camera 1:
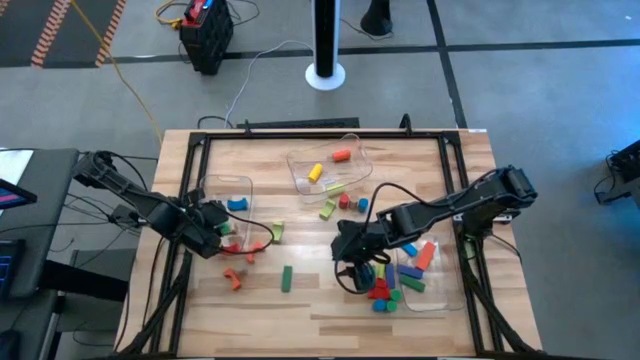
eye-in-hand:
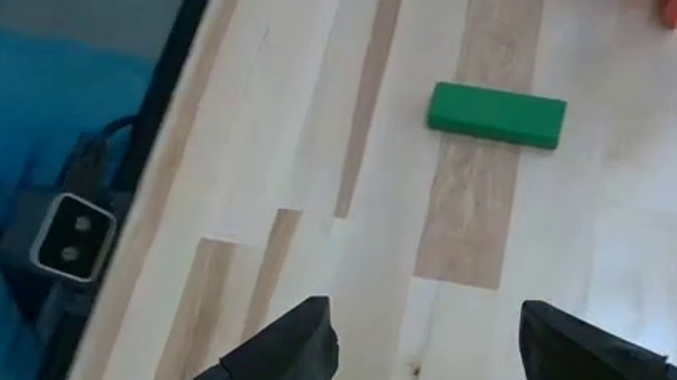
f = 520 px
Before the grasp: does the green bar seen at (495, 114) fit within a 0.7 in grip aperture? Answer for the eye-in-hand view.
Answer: no
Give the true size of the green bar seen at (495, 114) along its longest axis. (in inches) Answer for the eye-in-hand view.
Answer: Roughly 2.9 in at its longest.
